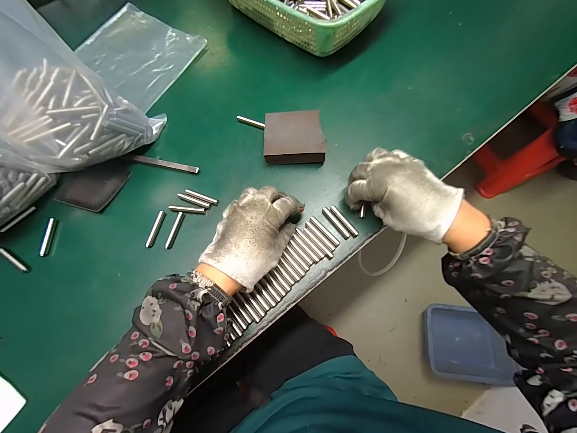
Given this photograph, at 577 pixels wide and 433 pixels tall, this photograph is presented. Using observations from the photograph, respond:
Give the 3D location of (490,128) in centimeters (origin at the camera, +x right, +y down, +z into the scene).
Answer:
(29.3, -12.8, 35.3)

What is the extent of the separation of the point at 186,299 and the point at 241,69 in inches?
15.07

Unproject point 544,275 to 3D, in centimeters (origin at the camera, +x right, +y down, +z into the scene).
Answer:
(22.5, 5.2, 21.4)

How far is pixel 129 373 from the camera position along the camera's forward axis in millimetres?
176

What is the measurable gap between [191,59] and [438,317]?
3.823 feet

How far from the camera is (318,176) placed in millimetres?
338

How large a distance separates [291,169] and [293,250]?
11.7 cm

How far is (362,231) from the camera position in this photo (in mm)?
306

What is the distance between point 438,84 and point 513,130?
87.5 cm

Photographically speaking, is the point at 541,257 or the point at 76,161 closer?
the point at 541,257

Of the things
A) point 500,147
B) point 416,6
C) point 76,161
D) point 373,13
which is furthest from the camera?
point 500,147

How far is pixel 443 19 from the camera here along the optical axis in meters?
0.440

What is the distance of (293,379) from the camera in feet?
1.246

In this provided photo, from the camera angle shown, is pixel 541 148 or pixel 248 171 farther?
pixel 541 148

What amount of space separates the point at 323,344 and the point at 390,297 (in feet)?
2.239

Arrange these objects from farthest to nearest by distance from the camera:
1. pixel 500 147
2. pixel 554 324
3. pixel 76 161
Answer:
pixel 500 147, pixel 76 161, pixel 554 324

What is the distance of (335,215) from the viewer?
1.026 ft

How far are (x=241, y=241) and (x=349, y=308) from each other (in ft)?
2.938

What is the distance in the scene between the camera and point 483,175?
111.5 cm

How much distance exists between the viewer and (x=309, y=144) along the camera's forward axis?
12.81 inches

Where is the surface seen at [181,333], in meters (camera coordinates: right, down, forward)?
(-0.085, 0.093, 0.194)

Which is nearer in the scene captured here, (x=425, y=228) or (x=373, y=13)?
(x=425, y=228)

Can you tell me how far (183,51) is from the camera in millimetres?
419
